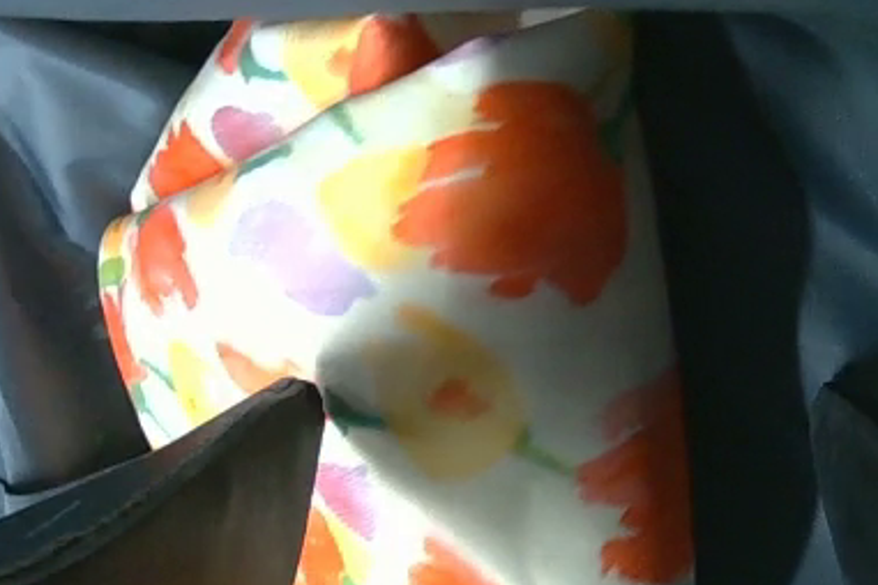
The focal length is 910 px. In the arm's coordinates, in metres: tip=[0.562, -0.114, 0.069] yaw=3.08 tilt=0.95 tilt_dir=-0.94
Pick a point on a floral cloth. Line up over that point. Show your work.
Floral cloth: pixel (494, 328)
Going straight down, the gripper lands at: (562, 405)
Error right in the image: about 0.009 m, ignoring height (the point only appears left of the landing spot because of the viewpoint)
Error up in the image: about 0.019 m
Image right, in the arm's axes = (cos(yaw), sin(yaw)) = (cos(3.08), sin(3.08)) = (-0.998, 0.062)
Image up, in the arm's axes = (-sin(yaw), cos(yaw)) = (-0.062, -0.998)
Move = error right * image right + error up * image up = 0.009 * (-0.998, 0.062) + 0.019 * (-0.062, -0.998) = (-0.010, -0.018) m
Target = tip + move = (0.562, -0.114) + (-0.010, -0.018) = (0.552, -0.132) m
Length of the move = sqrt((-0.010)^2 + (-0.018)^2) = 0.021 m
Lined up already (within 0.02 m)? 0.021 >= 0.02, so no
